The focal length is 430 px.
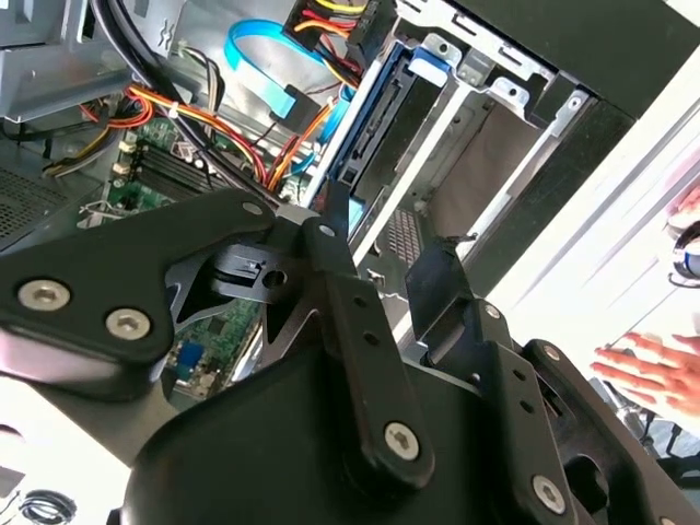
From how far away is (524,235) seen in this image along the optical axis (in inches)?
8.00

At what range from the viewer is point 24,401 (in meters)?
0.06

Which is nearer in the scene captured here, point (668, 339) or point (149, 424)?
point (149, 424)

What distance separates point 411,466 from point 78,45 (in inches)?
11.14

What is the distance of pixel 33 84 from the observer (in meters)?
0.22

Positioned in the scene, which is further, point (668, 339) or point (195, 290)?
point (668, 339)

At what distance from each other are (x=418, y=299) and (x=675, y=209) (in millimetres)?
354

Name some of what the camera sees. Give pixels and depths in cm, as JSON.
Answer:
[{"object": "disk", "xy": [377, 109], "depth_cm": 20.1}]

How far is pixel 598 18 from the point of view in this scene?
158mm

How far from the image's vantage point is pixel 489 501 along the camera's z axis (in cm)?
6.9

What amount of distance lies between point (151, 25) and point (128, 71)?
0.171 ft

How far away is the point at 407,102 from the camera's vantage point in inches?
7.76

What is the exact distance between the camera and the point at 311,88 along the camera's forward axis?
1.120 feet

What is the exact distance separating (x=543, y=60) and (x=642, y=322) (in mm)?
377

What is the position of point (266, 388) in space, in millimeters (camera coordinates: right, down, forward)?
(-13, 21, 70)

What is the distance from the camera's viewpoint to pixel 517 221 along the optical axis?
20.0 centimetres

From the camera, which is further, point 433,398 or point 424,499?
point 433,398

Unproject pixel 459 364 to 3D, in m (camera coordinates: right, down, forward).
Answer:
(0.029, 0.027, 0.111)
